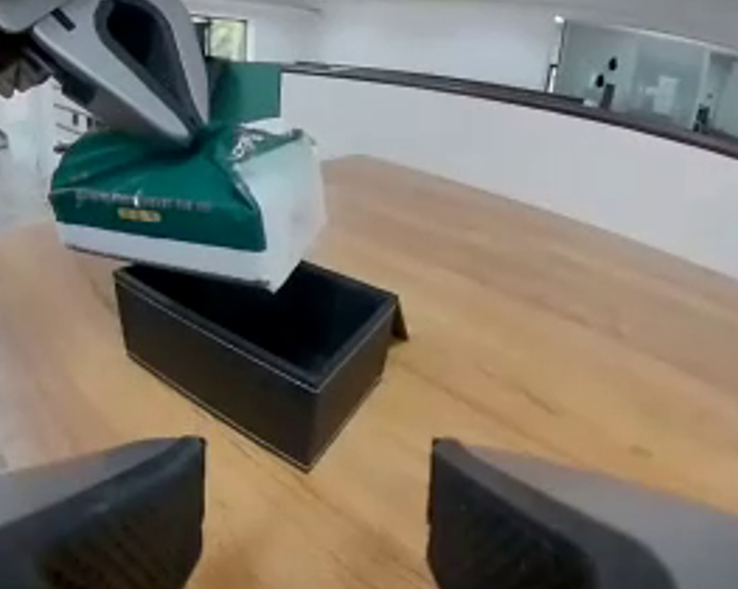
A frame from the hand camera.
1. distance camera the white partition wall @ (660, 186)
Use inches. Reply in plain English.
Depth: 31.5 in.
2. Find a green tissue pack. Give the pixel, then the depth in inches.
(175, 192), 7.7 in
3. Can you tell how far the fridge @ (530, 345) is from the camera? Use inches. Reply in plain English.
I don't see the fridge anywhere in the frame.
